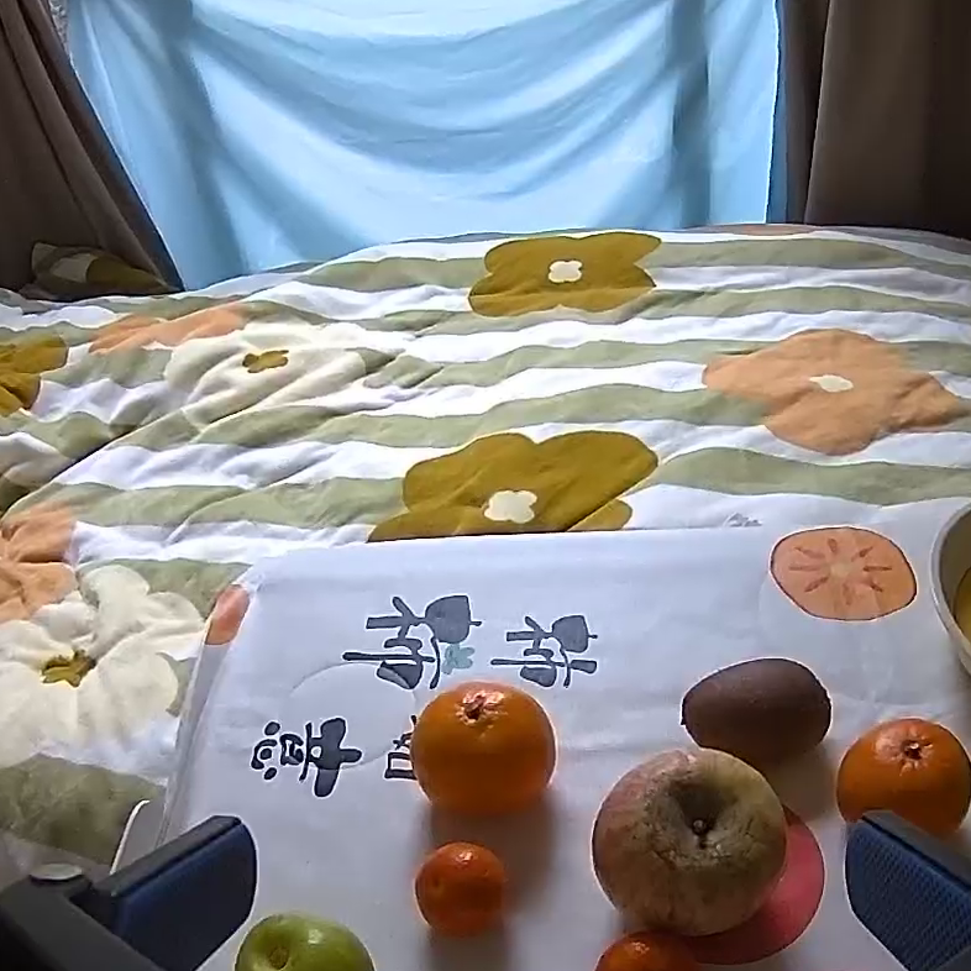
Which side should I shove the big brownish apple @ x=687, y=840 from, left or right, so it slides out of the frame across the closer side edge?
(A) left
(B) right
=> (A)
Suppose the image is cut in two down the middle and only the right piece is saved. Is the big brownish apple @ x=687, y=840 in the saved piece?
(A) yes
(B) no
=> (A)
